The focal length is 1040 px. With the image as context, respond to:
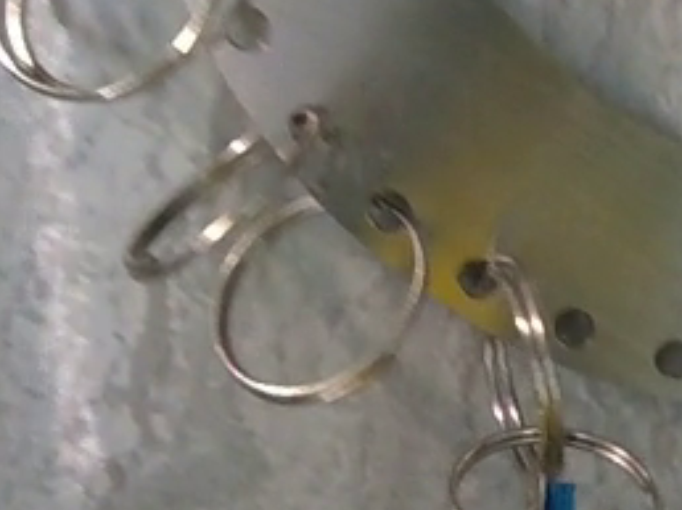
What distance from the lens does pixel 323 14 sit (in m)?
0.106

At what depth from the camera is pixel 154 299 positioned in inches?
4.59

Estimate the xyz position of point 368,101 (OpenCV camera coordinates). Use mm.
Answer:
(3, -16, 107)

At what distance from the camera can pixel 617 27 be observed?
102 millimetres

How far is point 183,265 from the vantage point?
11.5cm

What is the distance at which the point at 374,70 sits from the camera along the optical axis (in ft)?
0.349

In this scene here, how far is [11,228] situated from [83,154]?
0.45 inches

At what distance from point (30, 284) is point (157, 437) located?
0.85 inches

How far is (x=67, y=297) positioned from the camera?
4.66 inches

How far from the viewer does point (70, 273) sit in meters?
0.117

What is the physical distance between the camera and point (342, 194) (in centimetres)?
10.9

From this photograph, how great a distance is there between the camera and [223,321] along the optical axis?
0.117 m

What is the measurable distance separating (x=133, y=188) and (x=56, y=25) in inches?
0.72

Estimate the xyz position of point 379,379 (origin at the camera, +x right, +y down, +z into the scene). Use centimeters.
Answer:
(0.5, 1.4, 11.7)

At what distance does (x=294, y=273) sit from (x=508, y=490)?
35mm

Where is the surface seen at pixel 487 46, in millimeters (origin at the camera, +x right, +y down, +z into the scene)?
(15, -21, 103)

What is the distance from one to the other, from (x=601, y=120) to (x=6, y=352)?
6.9cm

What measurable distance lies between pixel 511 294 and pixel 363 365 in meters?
0.019
